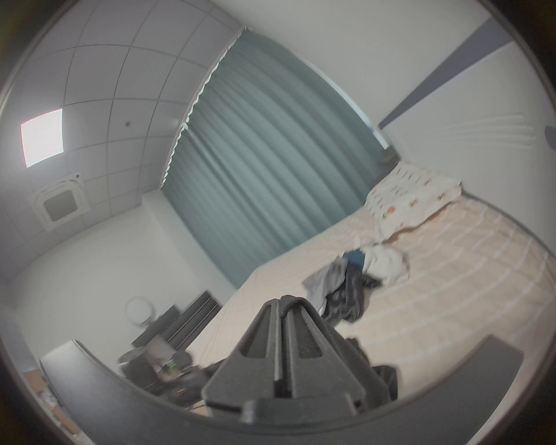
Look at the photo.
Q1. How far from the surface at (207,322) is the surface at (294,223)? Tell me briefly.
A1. Close to 233 centimeters.

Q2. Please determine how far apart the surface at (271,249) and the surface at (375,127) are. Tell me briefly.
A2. Roughly 194 centimeters in a straight line.

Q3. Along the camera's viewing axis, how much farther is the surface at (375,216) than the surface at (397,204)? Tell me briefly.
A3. The surface at (375,216) is 23 centimeters farther back.

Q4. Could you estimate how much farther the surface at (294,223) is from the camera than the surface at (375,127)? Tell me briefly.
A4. The surface at (294,223) is 86 centimeters farther back.

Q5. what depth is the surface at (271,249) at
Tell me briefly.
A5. The camera is 221 centimeters from the surface at (271,249).

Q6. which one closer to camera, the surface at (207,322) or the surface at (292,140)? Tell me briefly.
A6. That would be the surface at (292,140).

